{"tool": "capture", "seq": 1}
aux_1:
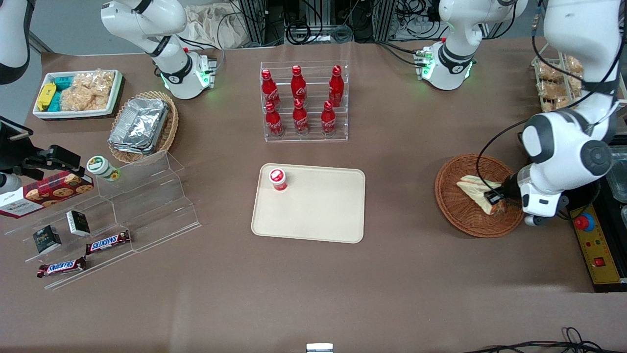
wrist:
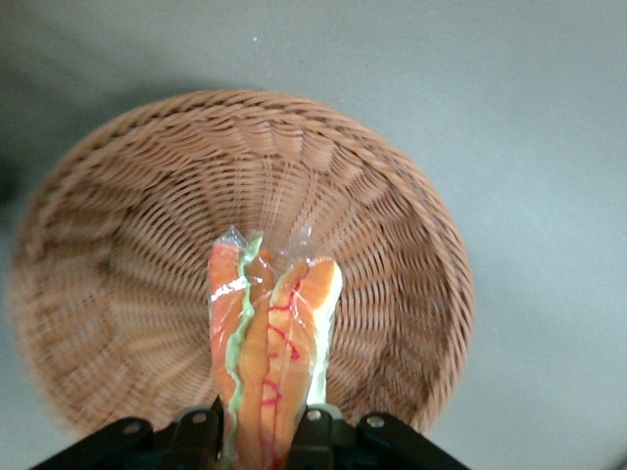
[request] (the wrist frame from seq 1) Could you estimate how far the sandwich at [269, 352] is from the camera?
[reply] 133 mm
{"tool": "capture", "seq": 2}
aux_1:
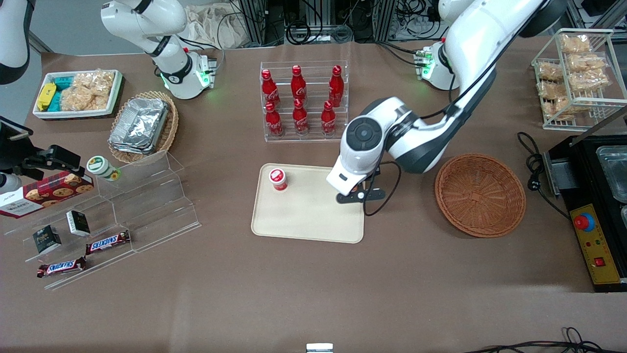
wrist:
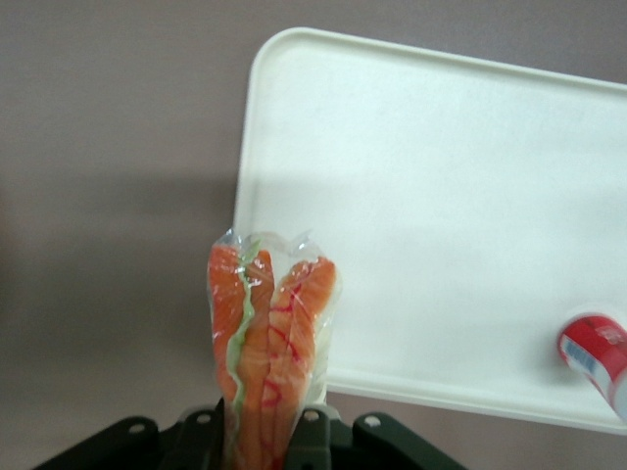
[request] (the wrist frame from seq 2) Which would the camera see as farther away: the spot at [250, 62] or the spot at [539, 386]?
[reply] the spot at [539, 386]
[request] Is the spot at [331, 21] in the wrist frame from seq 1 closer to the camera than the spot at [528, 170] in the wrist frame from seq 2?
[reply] yes
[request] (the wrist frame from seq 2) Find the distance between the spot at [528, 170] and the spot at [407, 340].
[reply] 163 mm
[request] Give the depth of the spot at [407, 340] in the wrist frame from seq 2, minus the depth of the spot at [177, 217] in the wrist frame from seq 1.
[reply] 60 mm
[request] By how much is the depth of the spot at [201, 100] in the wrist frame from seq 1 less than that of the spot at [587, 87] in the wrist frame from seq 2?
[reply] 61 mm
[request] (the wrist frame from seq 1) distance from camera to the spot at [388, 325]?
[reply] 287 mm
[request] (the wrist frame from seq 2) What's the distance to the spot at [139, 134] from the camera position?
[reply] 282 mm
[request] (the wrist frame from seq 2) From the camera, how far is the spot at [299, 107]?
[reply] 272 mm
